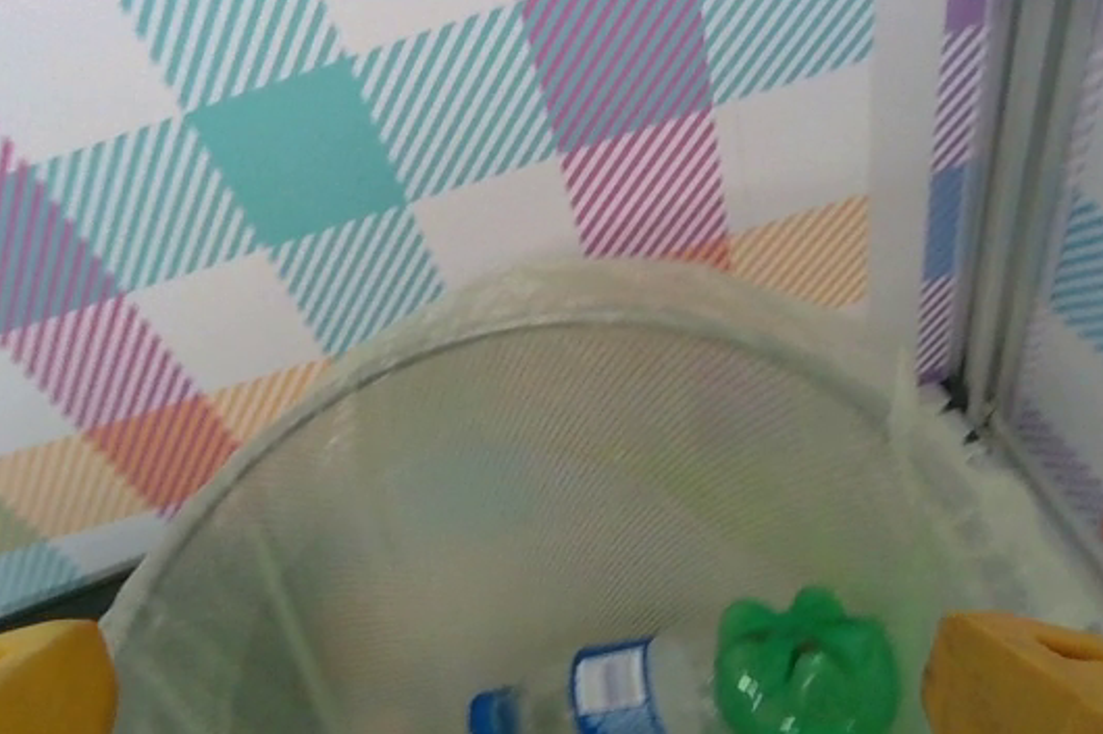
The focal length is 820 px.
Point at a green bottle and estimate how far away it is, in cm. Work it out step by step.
Location: (806, 716)
Opposite edges: (728, 725), (895, 715)
Size in the image = sqrt((895 - 728)^2 + (725 - 715)^2) = 167 px
Real size: about 5.3 cm
Depth = focal length * real size / size in the image = 820 * 5.3 / 167 = 26.0 cm
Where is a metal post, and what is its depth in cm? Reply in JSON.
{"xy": [1024, 123], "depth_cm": 43.7}
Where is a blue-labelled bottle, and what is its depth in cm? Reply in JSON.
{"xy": [629, 695], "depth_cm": 37.1}
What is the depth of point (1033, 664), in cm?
7.6
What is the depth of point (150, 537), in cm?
61.3
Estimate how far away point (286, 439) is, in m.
0.308
